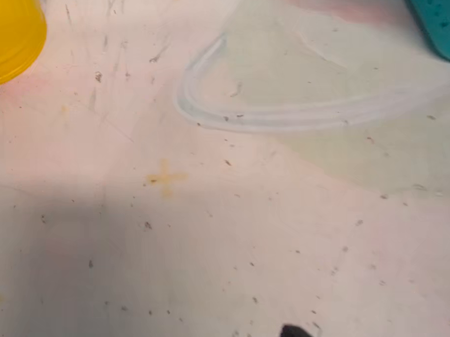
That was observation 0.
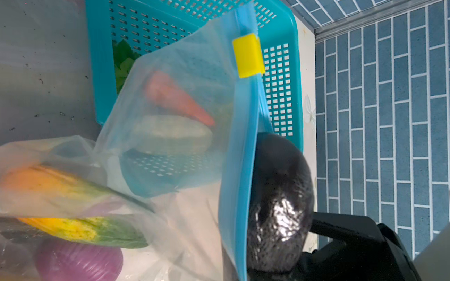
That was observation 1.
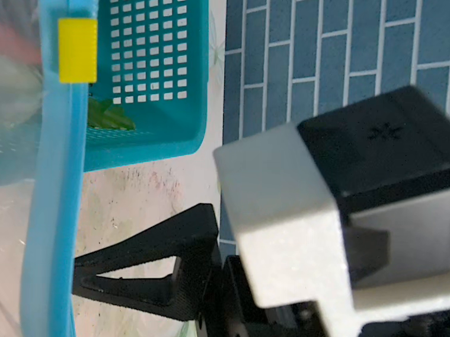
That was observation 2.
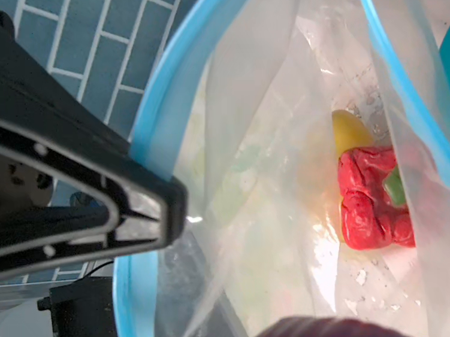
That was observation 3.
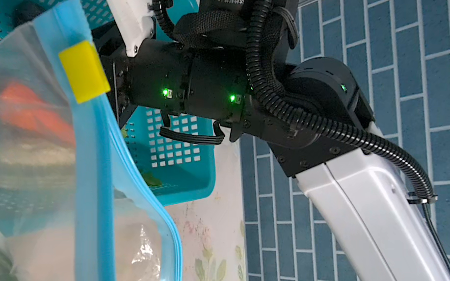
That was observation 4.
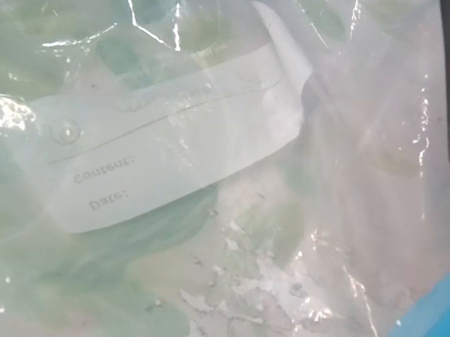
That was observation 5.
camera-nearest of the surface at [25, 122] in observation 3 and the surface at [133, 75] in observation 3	the surface at [25, 122] in observation 3
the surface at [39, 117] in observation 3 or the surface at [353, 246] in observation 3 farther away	the surface at [353, 246] in observation 3
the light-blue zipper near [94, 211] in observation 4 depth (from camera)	0.08 metres
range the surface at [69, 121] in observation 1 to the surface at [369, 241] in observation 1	0.30 metres
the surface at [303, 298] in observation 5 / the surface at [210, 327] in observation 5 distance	0.04 metres
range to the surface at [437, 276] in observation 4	0.28 metres
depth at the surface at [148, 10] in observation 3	0.61 metres
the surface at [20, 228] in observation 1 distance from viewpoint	0.22 metres
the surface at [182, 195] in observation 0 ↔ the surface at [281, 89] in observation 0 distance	0.10 metres
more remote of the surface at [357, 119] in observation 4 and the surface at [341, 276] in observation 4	the surface at [341, 276] in observation 4
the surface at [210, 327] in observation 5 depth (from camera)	0.16 metres
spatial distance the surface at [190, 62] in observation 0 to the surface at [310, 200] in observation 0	0.11 metres
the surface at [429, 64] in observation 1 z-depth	0.60 metres
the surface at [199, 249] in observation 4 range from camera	0.62 metres
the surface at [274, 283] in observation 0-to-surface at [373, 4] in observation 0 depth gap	0.10 metres
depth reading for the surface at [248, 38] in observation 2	0.82 metres
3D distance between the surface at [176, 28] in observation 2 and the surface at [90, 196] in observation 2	0.18 metres
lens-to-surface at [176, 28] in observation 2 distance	0.40 metres
